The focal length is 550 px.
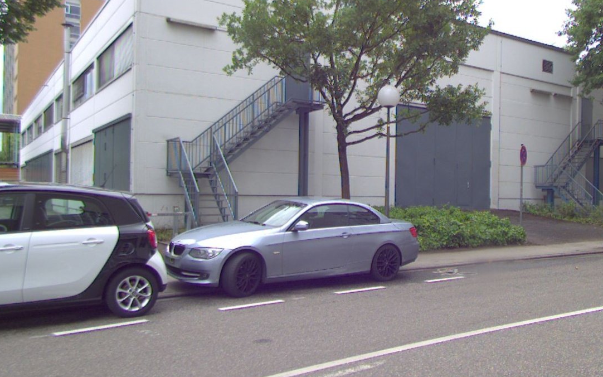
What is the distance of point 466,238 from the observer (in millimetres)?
14334

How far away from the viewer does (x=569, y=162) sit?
25.5 meters

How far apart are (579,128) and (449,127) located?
938 cm

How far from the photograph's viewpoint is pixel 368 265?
944cm

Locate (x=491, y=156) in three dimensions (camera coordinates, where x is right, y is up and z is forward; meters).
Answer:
(8.89, 1.44, 24.94)

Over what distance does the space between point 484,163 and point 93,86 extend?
55.4 ft

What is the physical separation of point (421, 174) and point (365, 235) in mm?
14286

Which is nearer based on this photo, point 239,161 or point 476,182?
point 239,161

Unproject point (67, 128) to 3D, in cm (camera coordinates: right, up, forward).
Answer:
(-1110, 276, 2725)

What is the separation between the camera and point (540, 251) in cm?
1296

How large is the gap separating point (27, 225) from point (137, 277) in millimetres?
1368

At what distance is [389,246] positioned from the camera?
981cm

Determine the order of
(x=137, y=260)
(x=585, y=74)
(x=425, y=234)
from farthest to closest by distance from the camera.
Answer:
1. (x=585, y=74)
2. (x=425, y=234)
3. (x=137, y=260)

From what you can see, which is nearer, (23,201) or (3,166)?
(23,201)

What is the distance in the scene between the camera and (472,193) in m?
24.4

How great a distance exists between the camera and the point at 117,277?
22.2ft

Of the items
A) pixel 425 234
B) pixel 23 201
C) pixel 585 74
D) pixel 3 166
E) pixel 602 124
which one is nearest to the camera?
pixel 23 201

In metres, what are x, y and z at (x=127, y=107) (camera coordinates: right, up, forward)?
(-5.21, 2.33, 17.03)

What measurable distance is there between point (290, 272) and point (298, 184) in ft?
34.0

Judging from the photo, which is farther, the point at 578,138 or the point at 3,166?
the point at 3,166

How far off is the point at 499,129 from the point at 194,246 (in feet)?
67.8

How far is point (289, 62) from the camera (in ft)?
47.9

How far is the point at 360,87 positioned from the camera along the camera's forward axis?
18.2 m
